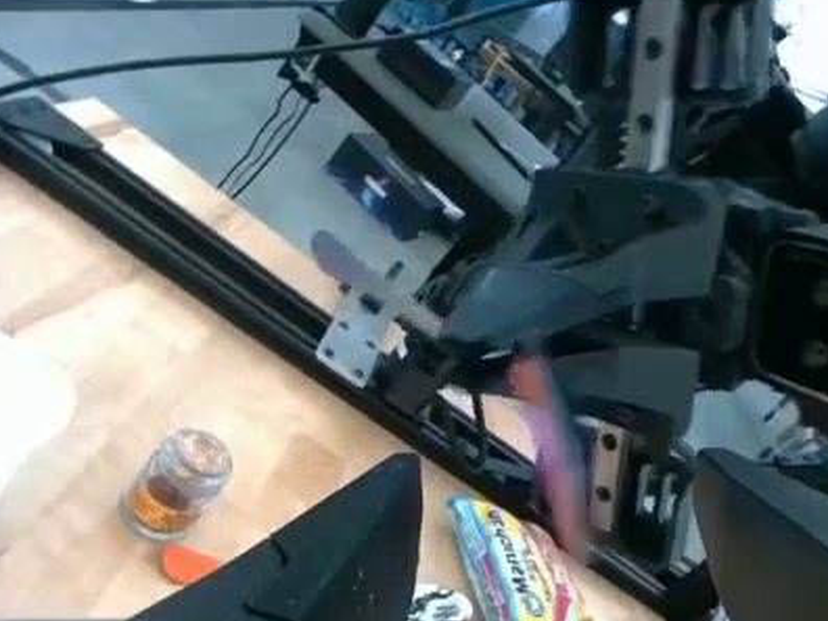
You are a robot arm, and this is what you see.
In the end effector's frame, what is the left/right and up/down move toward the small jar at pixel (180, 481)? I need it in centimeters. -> It's 17cm left and 13cm down in the gripper's frame.
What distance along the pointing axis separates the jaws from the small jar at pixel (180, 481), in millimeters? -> 212mm more.
